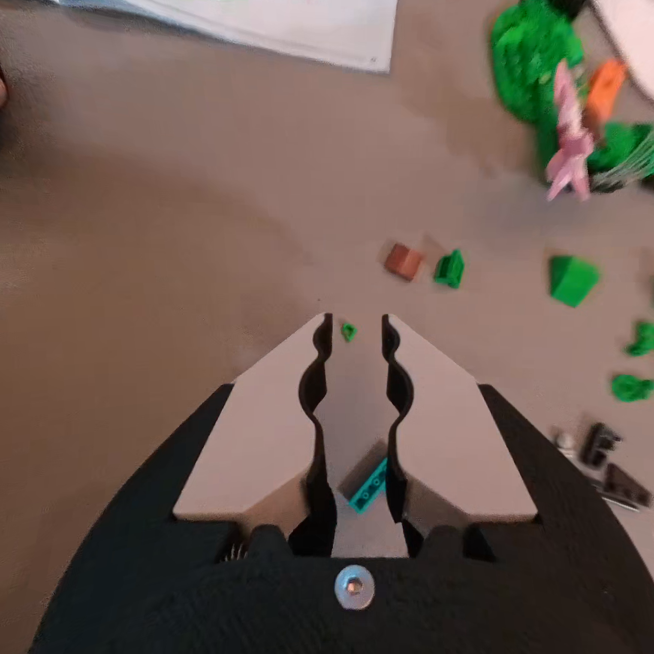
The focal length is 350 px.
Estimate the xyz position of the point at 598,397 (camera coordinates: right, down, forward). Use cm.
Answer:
(15.2, 4.0, 17.7)

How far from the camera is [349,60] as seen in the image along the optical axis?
22.8 cm

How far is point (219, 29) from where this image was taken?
22.7cm

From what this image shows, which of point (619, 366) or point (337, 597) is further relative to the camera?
point (619, 366)

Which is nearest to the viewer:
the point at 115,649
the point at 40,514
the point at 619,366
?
the point at 115,649

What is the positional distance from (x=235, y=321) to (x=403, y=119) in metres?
0.162

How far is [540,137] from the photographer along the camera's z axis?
0.215 m

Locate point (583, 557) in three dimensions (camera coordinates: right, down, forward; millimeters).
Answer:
(42, 38, 51)

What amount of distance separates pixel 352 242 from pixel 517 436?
146 millimetres

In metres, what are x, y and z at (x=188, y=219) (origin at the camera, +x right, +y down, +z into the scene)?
(-0.073, -0.057, 0.199)

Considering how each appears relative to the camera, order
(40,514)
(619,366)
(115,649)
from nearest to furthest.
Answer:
(115,649), (40,514), (619,366)

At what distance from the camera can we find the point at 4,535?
15.8 cm

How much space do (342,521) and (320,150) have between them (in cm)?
20.4

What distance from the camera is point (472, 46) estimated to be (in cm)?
23.7

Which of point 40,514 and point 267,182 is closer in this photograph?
point 40,514

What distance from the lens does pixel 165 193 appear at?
203mm

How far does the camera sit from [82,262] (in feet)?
0.628

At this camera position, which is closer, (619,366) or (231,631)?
(231,631)

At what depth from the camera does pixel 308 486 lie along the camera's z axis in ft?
0.230

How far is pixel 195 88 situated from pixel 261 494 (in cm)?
23.8

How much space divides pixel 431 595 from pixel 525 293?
0.188m

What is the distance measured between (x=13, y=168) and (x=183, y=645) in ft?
0.809

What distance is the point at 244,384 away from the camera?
0.097m
